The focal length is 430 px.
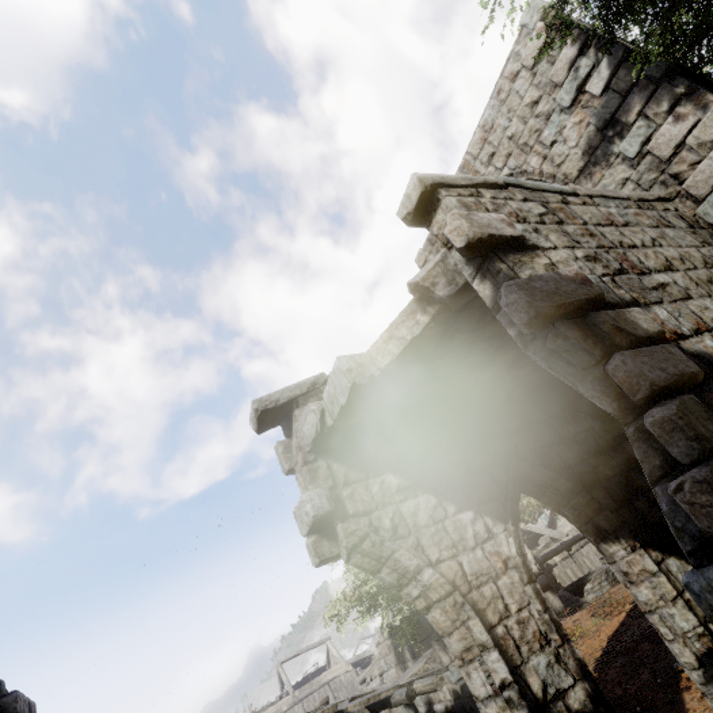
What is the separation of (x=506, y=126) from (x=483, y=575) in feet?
28.0

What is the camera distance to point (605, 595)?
449 inches

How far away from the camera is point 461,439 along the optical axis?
633cm

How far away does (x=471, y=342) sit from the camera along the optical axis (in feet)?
16.6

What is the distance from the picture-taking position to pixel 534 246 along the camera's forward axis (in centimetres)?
392

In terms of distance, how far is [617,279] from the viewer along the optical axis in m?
3.95

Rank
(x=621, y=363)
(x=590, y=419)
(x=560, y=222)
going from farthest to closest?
1. (x=590, y=419)
2. (x=560, y=222)
3. (x=621, y=363)

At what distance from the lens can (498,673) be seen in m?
4.31

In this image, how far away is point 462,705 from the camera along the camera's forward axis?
11.4m

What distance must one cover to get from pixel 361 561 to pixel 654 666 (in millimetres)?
6712

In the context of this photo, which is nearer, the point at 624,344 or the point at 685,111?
the point at 624,344

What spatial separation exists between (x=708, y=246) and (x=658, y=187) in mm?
1632

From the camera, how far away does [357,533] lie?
4.89 meters

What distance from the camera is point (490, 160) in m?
9.47

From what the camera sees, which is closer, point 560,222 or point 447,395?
point 560,222

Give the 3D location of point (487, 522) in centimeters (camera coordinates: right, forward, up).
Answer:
(171, 551, -217)

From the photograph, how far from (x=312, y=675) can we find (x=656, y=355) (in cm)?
4915

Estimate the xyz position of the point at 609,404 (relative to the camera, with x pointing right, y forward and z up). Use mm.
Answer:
(1908, 3166, -368)

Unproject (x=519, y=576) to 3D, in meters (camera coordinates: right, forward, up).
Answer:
(1.99, 5.11, -2.69)

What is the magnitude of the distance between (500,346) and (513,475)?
1948 mm

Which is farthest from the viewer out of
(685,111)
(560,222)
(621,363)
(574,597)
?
(574,597)

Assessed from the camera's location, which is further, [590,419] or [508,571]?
[590,419]

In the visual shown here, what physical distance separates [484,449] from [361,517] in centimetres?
228
